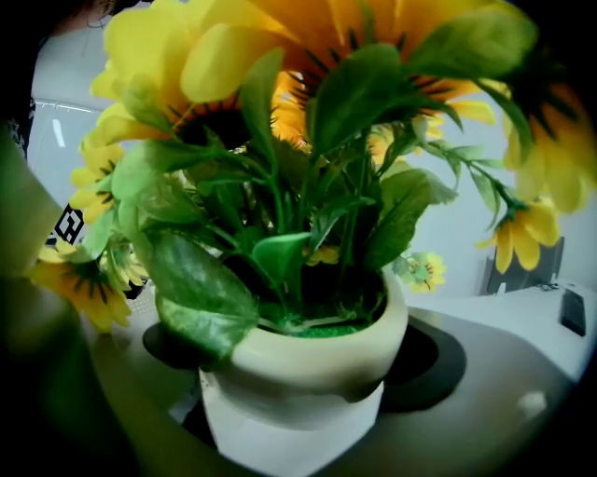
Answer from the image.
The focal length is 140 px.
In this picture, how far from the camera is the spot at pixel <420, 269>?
411 mm
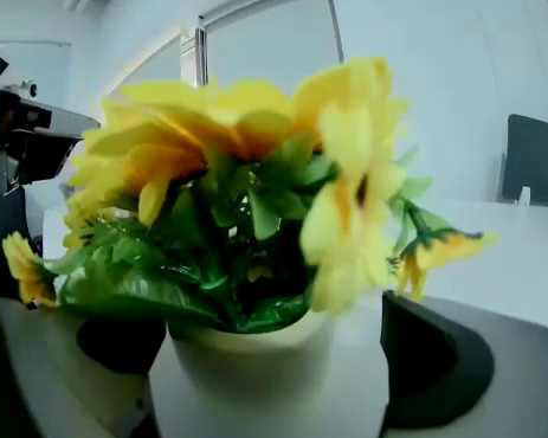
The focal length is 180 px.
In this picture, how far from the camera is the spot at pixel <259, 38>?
600 mm
